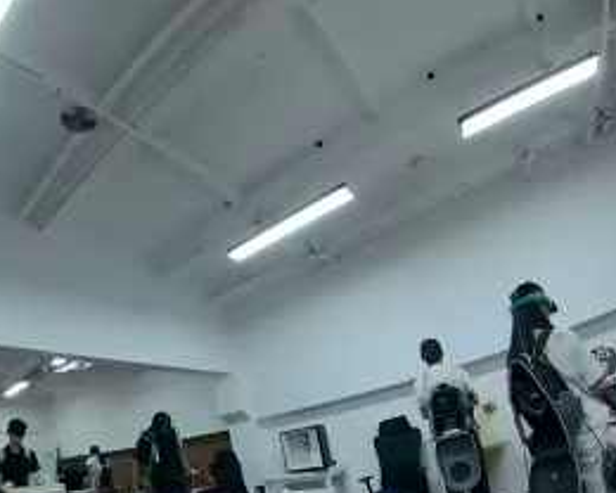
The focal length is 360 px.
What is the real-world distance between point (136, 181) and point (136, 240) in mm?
848

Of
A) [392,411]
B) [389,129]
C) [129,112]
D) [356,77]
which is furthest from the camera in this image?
[392,411]

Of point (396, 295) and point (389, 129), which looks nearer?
point (389, 129)

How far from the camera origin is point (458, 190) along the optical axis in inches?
139.62

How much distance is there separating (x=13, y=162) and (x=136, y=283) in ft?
5.57

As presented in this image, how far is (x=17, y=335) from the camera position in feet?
6.36

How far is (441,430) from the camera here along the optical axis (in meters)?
2.50

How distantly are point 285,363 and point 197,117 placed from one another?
2.76 metres

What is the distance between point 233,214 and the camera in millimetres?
3483

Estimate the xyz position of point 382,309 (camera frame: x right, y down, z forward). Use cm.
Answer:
(76.9, 61.4, 375.4)

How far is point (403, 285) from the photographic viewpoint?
3.74 metres

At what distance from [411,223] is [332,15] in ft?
7.31

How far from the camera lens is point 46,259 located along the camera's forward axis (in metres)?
2.46

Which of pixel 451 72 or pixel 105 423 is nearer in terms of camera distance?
pixel 451 72

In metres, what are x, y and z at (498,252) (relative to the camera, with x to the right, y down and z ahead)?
(1.791, 0.001, 3.473)

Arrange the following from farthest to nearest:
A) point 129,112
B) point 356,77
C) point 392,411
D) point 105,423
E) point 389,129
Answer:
point 105,423 → point 392,411 → point 389,129 → point 356,77 → point 129,112

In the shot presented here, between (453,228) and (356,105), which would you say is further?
(453,228)

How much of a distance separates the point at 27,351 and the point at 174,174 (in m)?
1.87

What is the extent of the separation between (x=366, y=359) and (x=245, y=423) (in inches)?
65.92

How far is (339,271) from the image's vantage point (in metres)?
4.07

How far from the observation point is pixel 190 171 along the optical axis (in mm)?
2879

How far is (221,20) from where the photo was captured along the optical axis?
1.97m

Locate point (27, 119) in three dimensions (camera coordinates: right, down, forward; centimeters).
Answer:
(-175.9, -97.3, 190.4)
